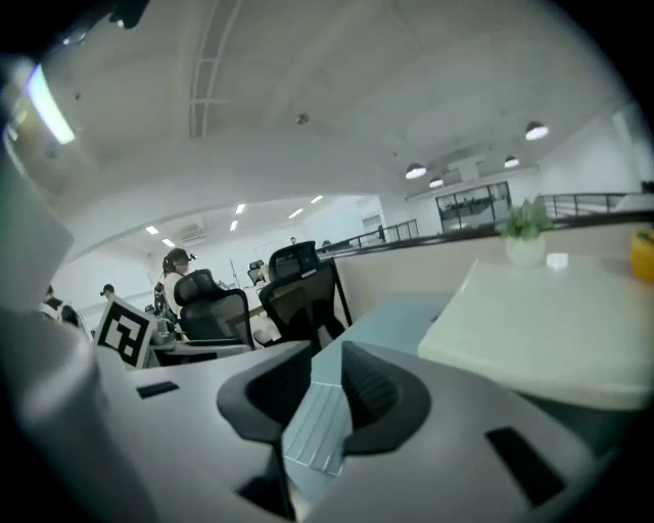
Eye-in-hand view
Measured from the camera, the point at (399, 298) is 733 millimetres away.
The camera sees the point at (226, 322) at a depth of 821 millimetres.
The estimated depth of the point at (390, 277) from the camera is 807 millimetres.
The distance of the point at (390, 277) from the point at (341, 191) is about 3149 millimetres.
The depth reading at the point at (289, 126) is 2250 millimetres.
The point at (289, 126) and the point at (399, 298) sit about 3333 millimetres from each other.
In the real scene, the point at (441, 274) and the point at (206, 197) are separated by 2737 millimetres, point to point.
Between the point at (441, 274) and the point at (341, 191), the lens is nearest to the point at (441, 274).
